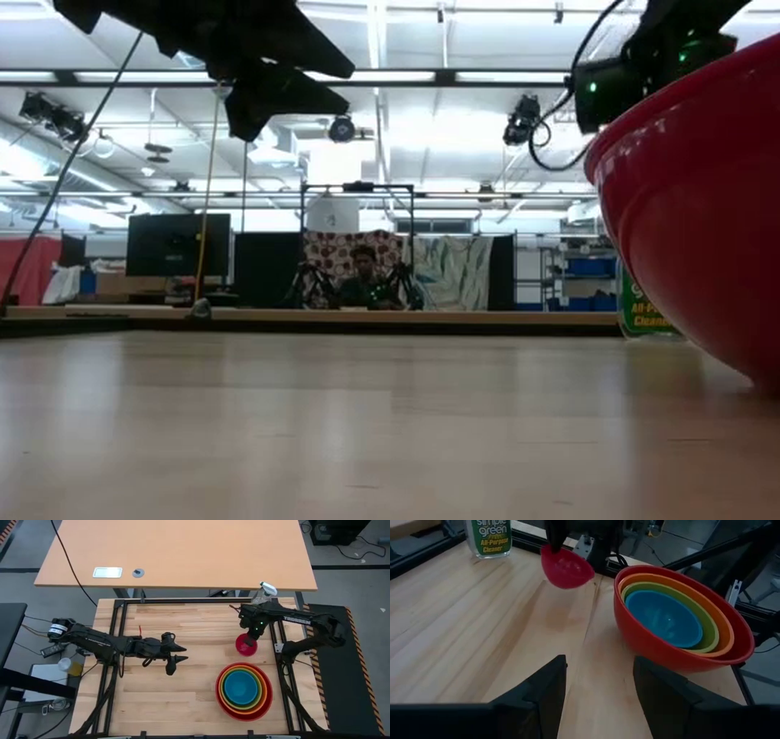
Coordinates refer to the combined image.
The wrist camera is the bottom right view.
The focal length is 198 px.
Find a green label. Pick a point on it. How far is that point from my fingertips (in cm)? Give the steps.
Where the fingertips would meet: pixel (605, 665), depth ≈ 11.0 cm
Green label: pixel (487, 538), depth ≈ 46.7 cm
Ahead = object depth − fingertip depth = 46.7 − 11.0 = 35.7 cm
Right of the fingertips ≈ -24.6 cm
Down from the fingertips ≈ -24.3 cm
Total distance = √(ahead² + right² + down²) = √(35.7² + (-24.6)² + (-24.3)²) = 49.7 cm
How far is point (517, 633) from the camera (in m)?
0.36
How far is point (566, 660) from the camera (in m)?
0.34
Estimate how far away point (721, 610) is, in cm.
39.4
